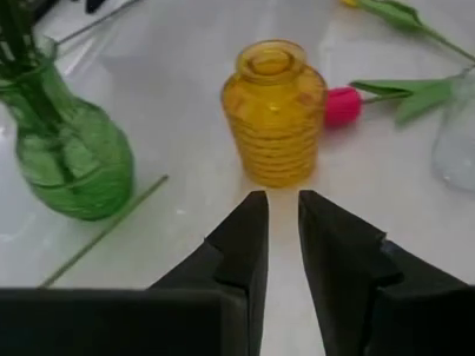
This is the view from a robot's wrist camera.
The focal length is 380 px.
distance camera to the yellow vase at (275, 89): 9.5 in.
distance camera to the green vase at (73, 155): 10.0 in.
max dimension of the yellow vase at (275, 89): 4.2 in.
distance from the green vase at (73, 155) to the yellow vase at (275, 89): 5.5 in.
the yellow vase at (275, 89) width: 2.7 in.
